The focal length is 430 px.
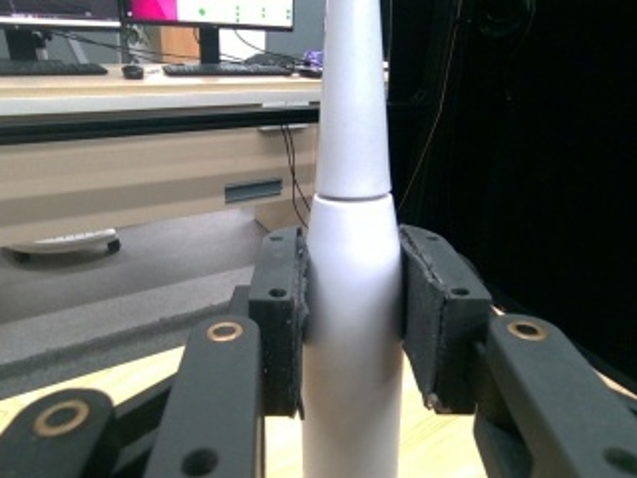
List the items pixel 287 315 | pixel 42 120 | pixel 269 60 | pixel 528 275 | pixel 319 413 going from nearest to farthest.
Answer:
1. pixel 287 315
2. pixel 319 413
3. pixel 42 120
4. pixel 528 275
5. pixel 269 60

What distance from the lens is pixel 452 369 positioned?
0.260ft

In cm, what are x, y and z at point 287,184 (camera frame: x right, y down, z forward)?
(-11.0, -19.3, 152.2)

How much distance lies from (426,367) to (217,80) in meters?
1.37

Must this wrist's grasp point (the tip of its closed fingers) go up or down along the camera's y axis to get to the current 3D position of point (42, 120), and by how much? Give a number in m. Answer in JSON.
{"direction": "up", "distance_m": 0.237}

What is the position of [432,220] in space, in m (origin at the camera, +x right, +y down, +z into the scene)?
(0.382, -0.064, 1.461)

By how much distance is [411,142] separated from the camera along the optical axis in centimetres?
133.7

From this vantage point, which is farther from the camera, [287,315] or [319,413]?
[319,413]

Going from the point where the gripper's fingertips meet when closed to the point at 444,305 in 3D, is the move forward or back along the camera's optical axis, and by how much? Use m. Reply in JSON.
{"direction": "back", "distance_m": 0.037}

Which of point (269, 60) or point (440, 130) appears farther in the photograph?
point (269, 60)

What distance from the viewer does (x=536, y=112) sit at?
3.762ft

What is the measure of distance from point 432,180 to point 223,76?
2.442ft

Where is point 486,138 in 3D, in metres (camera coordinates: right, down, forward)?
(0.500, -0.300, 1.300)

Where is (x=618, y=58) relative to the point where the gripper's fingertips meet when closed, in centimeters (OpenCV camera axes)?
(63.6, -39.5, 82.5)

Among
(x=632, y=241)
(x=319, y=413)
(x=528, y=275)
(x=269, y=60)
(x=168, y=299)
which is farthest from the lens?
(x=269, y=60)

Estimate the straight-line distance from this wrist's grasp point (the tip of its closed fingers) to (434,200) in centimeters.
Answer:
136.7

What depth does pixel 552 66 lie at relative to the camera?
1079mm

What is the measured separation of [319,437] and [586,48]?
1182 mm

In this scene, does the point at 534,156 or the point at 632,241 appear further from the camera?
the point at 534,156

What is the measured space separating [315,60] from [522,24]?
0.83 metres

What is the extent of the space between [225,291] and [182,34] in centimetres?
100.8

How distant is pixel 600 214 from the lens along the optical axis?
1.04m

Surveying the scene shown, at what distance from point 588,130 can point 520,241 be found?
1.170 ft

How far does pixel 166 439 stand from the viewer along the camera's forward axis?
1.90 inches

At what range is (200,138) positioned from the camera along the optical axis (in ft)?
4.22

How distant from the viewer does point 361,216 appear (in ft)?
0.29

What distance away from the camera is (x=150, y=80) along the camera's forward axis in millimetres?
1220
